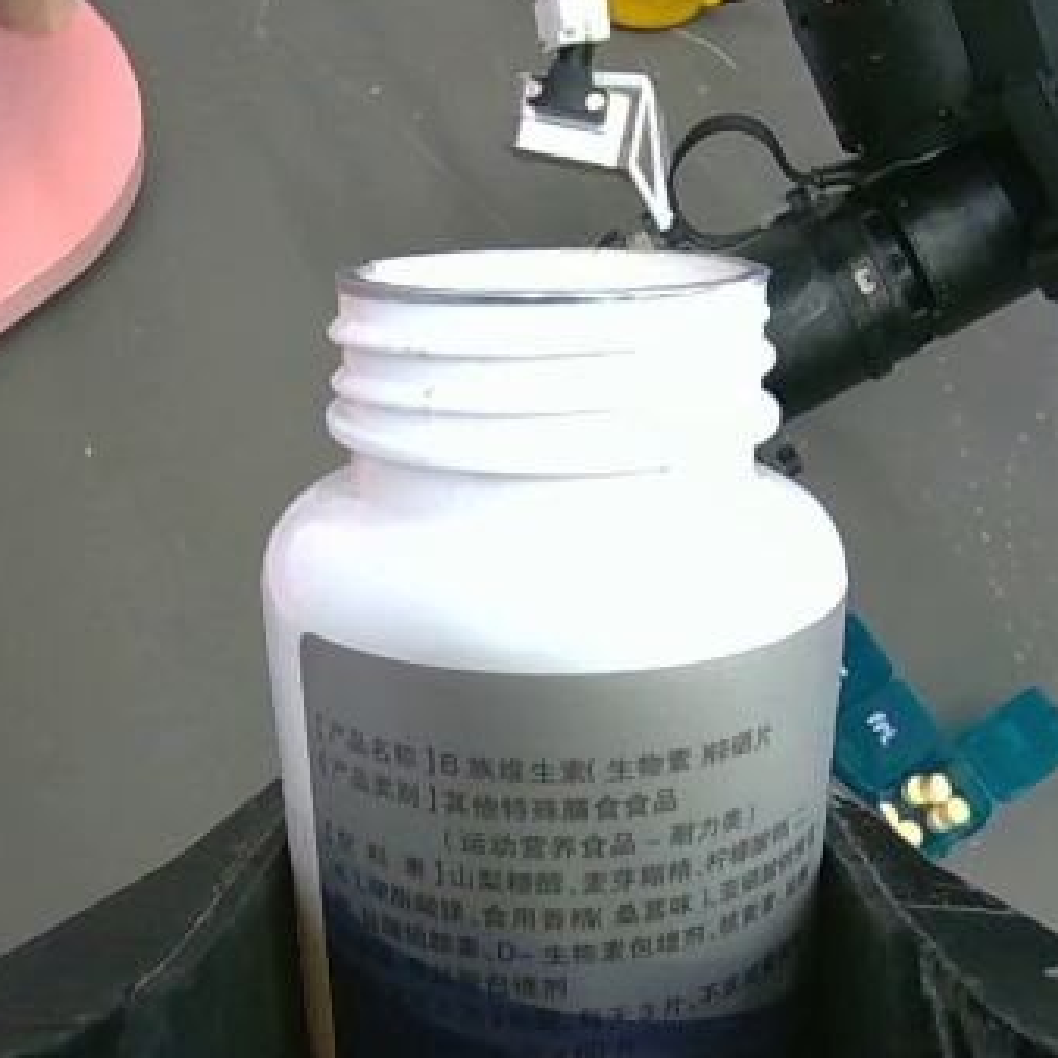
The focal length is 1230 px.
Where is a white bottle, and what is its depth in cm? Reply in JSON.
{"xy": [552, 618], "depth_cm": 8.6}
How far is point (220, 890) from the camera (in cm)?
10.1
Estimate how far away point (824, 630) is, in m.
0.10
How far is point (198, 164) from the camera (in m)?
0.48
